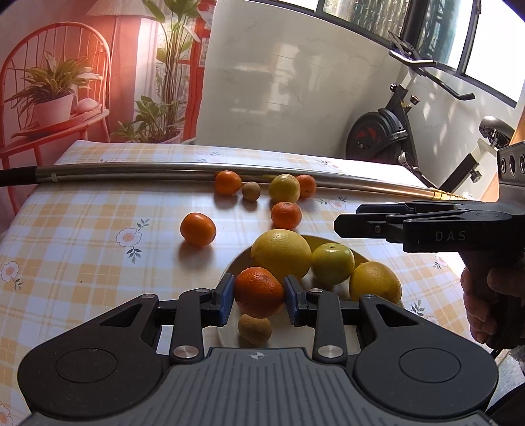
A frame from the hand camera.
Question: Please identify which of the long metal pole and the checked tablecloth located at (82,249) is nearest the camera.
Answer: the checked tablecloth

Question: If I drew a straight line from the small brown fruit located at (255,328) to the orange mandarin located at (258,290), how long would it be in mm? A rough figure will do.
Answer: 69 mm

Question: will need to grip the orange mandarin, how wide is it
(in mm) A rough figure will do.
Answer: 26 mm

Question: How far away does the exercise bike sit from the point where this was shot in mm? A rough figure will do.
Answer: 1140 mm

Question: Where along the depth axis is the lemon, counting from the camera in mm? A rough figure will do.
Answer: 342 mm

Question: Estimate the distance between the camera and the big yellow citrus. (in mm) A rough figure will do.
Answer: 216 mm

